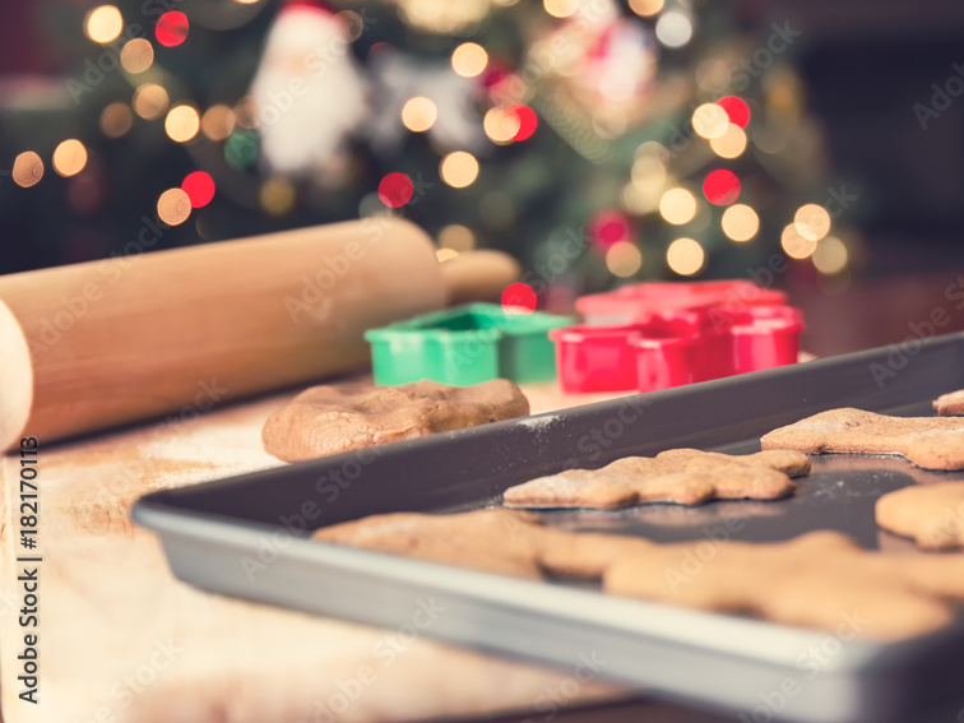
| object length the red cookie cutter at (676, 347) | 9.3 centimetres |
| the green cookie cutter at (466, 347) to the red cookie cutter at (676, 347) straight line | 8.6 centimetres |
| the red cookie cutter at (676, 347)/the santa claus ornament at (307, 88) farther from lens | the santa claus ornament |
